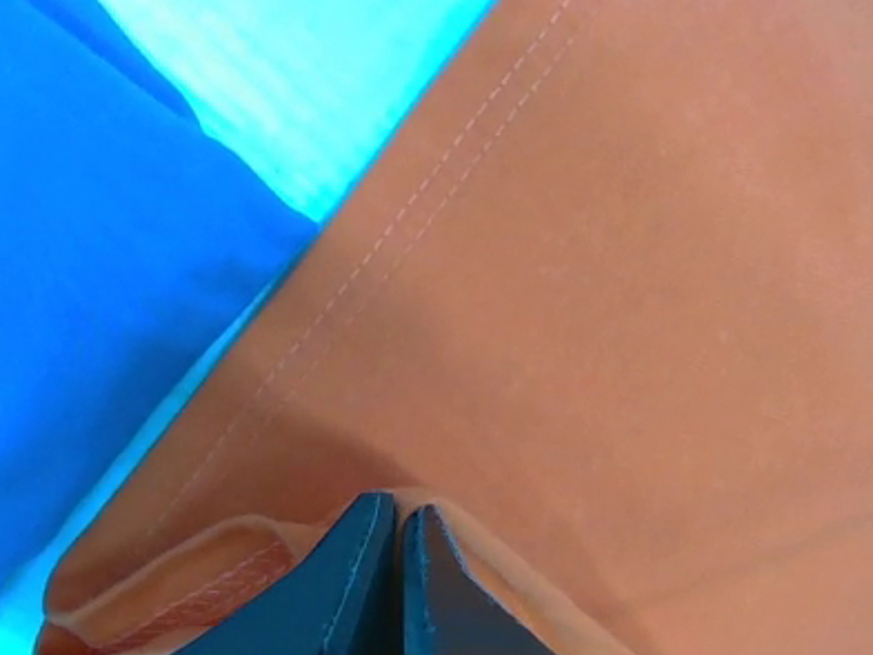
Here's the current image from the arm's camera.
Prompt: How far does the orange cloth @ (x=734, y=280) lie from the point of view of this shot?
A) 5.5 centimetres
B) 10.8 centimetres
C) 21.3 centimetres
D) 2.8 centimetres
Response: C

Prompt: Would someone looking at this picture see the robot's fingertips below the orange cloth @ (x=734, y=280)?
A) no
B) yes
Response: B

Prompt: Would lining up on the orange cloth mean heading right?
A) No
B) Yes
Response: B

